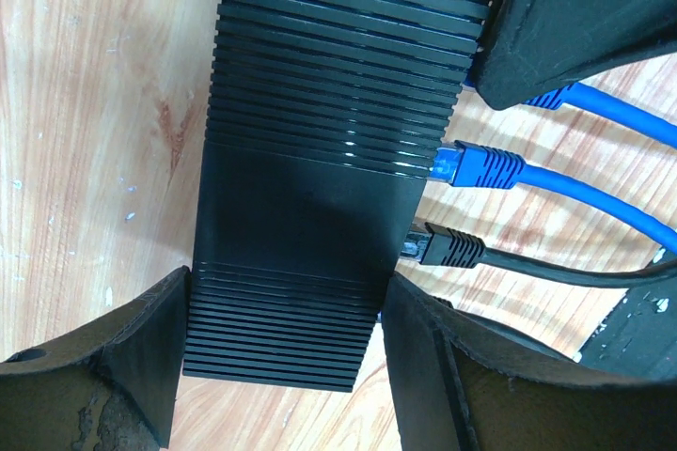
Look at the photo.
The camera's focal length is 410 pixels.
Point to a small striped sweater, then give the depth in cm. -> No small striped sweater in view, so I can't say.
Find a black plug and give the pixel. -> (x=445, y=249)
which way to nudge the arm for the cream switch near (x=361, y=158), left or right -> I don't see any cream switch in this image.
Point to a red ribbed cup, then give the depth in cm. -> No red ribbed cup in view, so I can't say.
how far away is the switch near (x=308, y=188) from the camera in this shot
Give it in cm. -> The depth is 11.9 centimetres.
